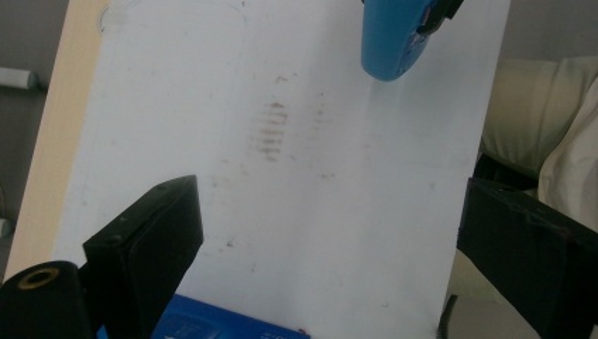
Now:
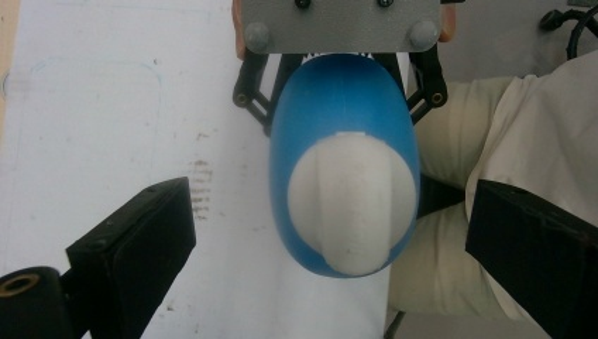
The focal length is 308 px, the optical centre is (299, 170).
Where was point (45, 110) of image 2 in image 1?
[136, 44]
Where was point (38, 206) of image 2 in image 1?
[120, 133]
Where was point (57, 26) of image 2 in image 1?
out of view
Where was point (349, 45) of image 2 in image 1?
moved
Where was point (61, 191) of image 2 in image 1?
[141, 120]
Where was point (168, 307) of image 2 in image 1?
[228, 243]
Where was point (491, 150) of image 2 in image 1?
[579, 131]
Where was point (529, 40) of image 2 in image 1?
out of view
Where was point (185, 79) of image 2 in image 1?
[270, 22]
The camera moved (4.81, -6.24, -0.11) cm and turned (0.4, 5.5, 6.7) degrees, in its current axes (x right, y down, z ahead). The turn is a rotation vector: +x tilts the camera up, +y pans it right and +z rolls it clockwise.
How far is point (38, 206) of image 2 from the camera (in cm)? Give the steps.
Same point in image 1: (120, 133)
Lens distortion: small
With the camera's turn undone = (120, 133) rotated by (-0.4, -5.5, -6.7) degrees = (75, 157)
Disparity in y = 157 - 206 = -49 px
Pixels from centre = 157 - 170 = -13 px
Depth = (focal length · move down - pixels from centre · move ahead) / disparity = (308 · (-6.24) - (-13) · (-0.11)) / (-49) = (-1921.92 - 1.43) / (-49) = -1923.35 / (-49) = 39.3 cm
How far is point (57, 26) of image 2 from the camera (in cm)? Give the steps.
Same point in image 1: out of view, so can't triangulate
Depth ≈ 39.2 cm
